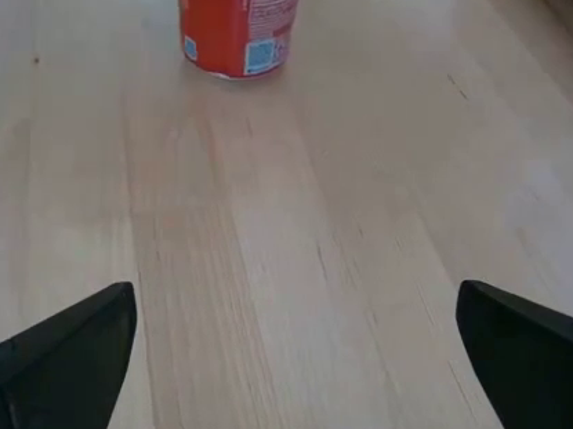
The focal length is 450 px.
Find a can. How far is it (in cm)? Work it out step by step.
Pixel: (238, 17)
Endpoints: (181, 31), (290, 31)
Size in pixels = 290 - 181 = 109 px
Real size ≈ 6.2 cm
Depth = focal length * real size / size in pixels = 450 * 6.2 / 109 = 25.6 cm
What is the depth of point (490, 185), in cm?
24.5
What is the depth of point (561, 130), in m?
0.275
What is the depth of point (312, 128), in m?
0.254
